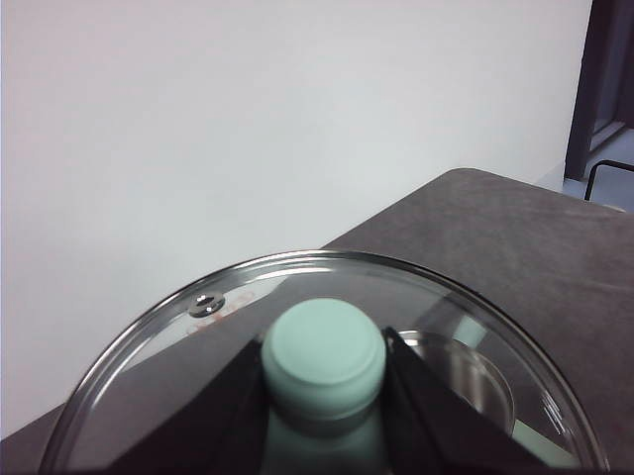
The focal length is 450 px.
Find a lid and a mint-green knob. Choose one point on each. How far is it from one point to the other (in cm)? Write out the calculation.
Lid: pixel (181, 341), depth ~ 16.0 cm
Mint-green knob: pixel (324, 348), depth ~ 10.4 cm
Offset across the image ~ 5.2 cm
Depth offset = 16.0 - 10.4 = 5.6 cm
Total distance = sqrt(offset across the image**2 + depth offset**2) = sqrt(5.2**2 + 5.6**2) = 7.6 cm
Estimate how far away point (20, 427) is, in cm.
60.6
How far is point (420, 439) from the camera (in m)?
0.081
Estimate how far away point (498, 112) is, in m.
1.132
